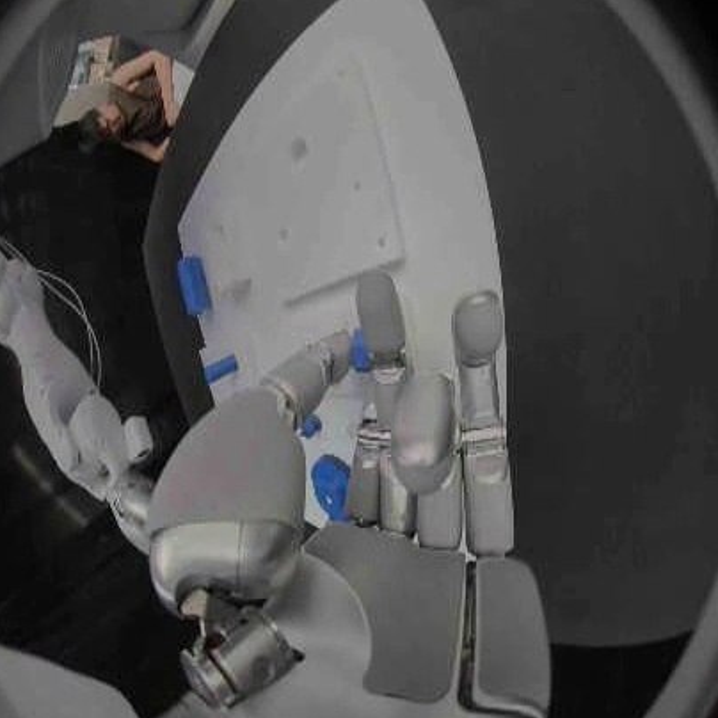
Input: Measure the straight-line distance from the surface at [226, 125] to the surface at [530, 530]. (in cm) Number only.
Output: 40.1
Input: Which is farther from the spot the photo was taken from, the surface at [180, 237] or the surface at [413, 315]?
Output: surface at [180, 237]
Input: Measured from the camera, is the surface at [313, 146] farther than the surface at [253, 155]?
Output: Nope.
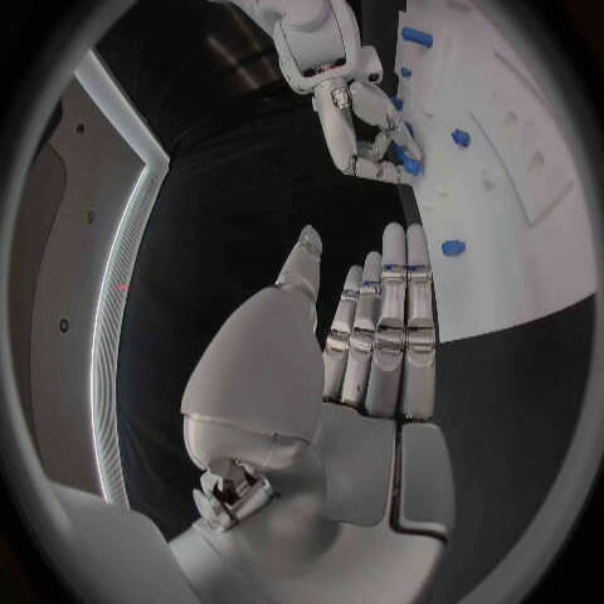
Input: Measure the straight-line distance from the surface at [179, 283] to the surface at [235, 135]. (in cm) Number only.
Output: 101.9
Input: Measured from the camera, is the surface at [235, 135] farther than the surface at [179, 283]?
Output: Yep.
